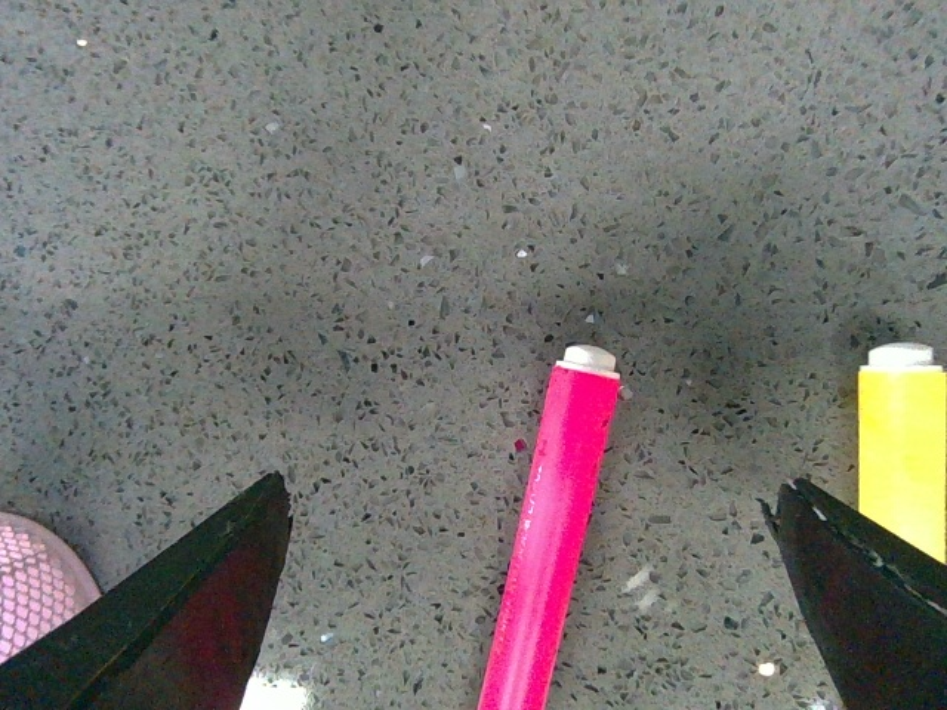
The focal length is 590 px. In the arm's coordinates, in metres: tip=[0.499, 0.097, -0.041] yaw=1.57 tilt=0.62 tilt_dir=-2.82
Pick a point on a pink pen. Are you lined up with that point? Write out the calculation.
Pink pen: at (583, 383)
Spot straight below the gripper: (540, 471)
Gap right in the image ~ 0.010 m
Gap up in the image ~ 0.020 m
Image right, in the arm's axes = (cos(yaw), sin(yaw)) = (cos(1.57), sin(1.57)) = (0.001, 1.000)
Image up, in the arm's axes = (-sin(yaw), cos(yaw)) = (-1.000, 0.001)
Move = gap right * image right + gap up * image up = 0.010 * (0.001, 1.000) + 0.020 * (-1.000, 0.001) = (-0.020, 0.010) m
Target = tip + move = (0.499, 0.097) + (-0.020, 0.010) = (0.479, 0.107) m
Distance to move = sqrt((-0.020)**2 + 0.010**2) = 0.022 m
Lined up (within 0.02 m)? 0.022 >= 0.02, so no
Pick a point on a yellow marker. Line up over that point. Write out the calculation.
Yellow marker: at (903, 388)
Spot straight below the gripper: (540, 471)
Gap right in the image ~ 0.074 m
Gap up in the image ~ 0.020 m
Image right, in the arm's axes = (cos(yaw), sin(yaw)) = (cos(1.57), sin(1.57)) = (0.001, 1.000)
Image up, in the arm's axes = (-sin(yaw), cos(yaw)) = (-1.000, 0.001)
Move = gap right * image right + gap up * image up = 0.074 * (0.001, 1.000) + 0.020 * (-1.000, 0.001) = (-0.020, 0.074) m
Target = tip + move = (0.499, 0.097) + (-0.020, 0.074) = (0.479, 0.171) m
Distance to move = sqrt((-0.020)**2 + 0.074**2) = 0.077 m
Already lined up (within 0.02 m)? 0.077 >= 0.02, so no
